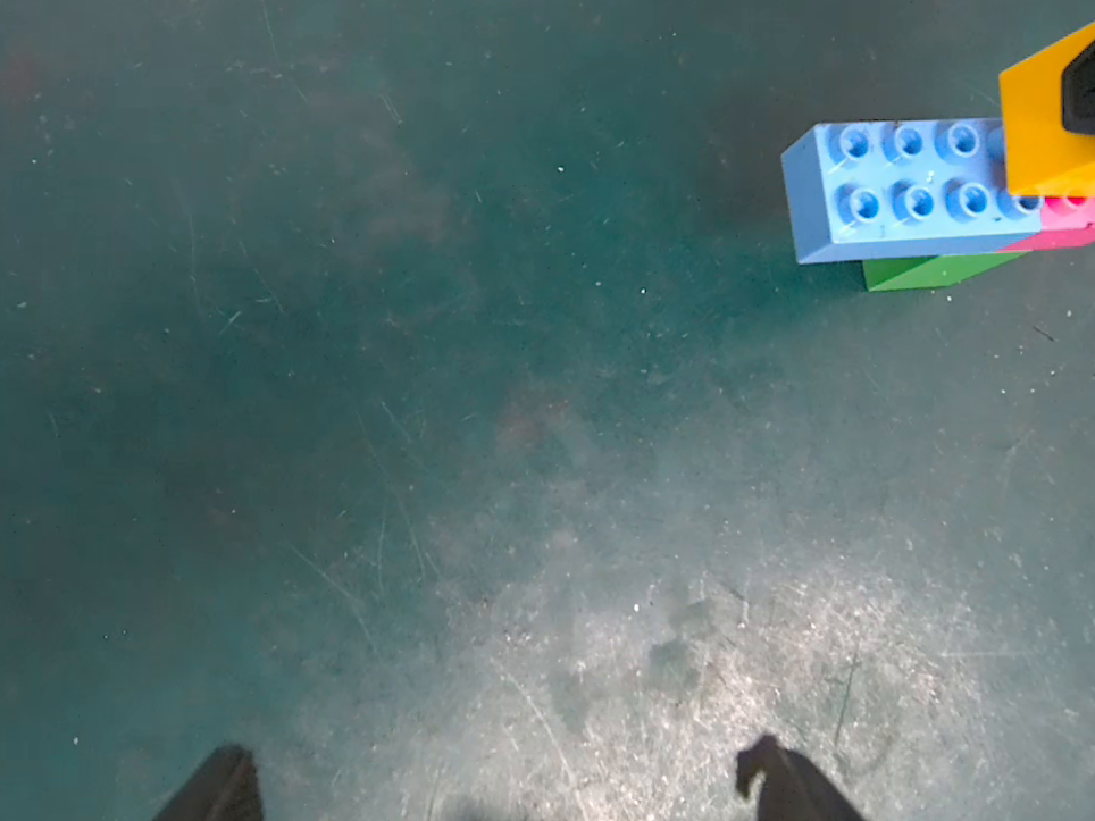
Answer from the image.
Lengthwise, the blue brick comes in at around 5.6cm.
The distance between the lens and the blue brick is 20.2cm.
